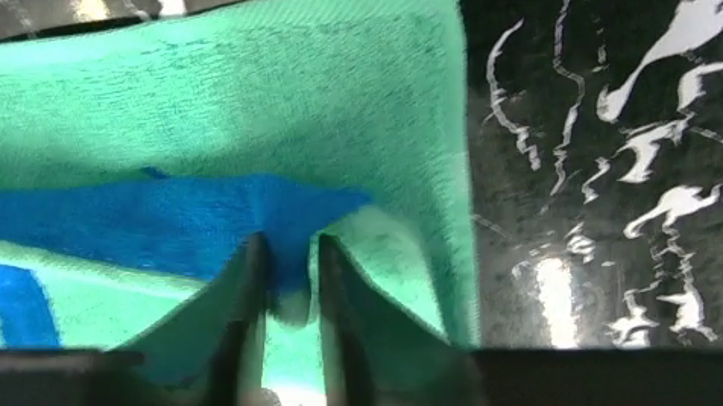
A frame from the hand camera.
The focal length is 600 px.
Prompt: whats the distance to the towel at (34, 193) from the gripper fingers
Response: It's 10.3 centimetres.

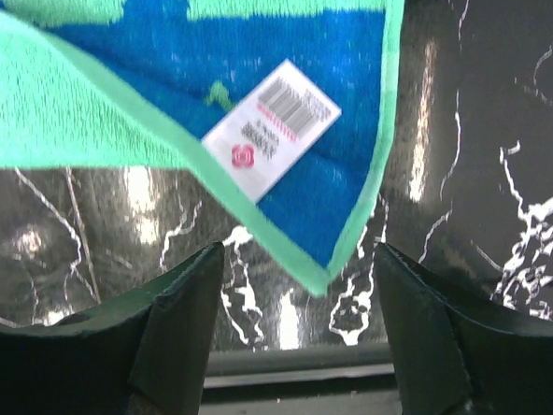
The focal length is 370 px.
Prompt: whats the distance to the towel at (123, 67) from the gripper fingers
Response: It's 10.1 centimetres.

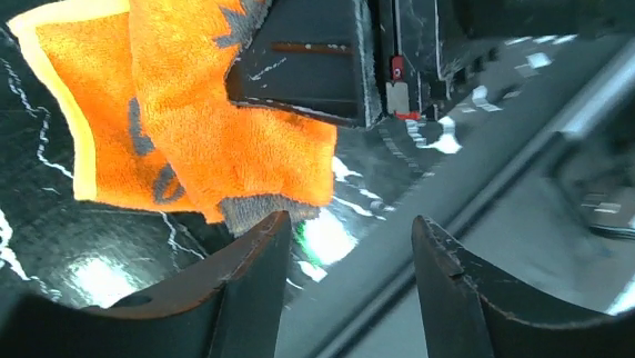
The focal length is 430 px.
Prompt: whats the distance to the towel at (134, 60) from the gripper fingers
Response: It's 10.9 centimetres.

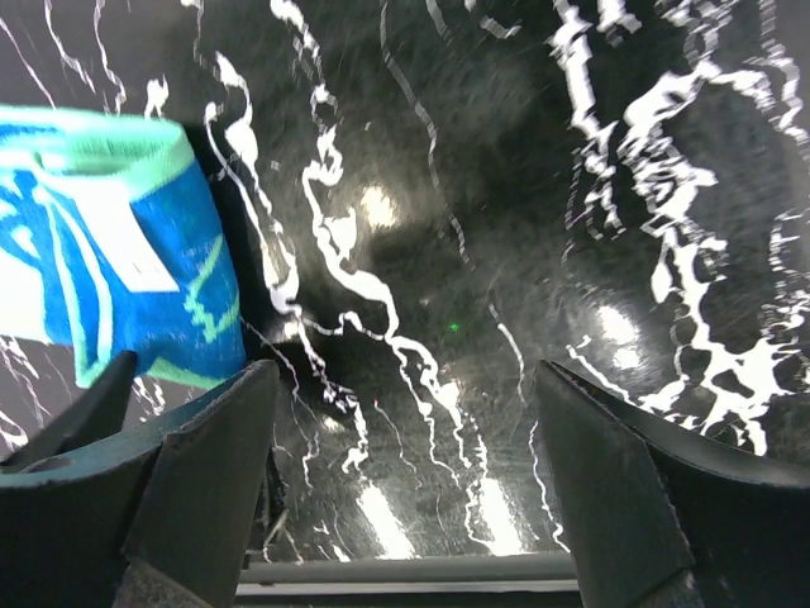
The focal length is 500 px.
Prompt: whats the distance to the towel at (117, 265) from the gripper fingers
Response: It's 16.4 centimetres.

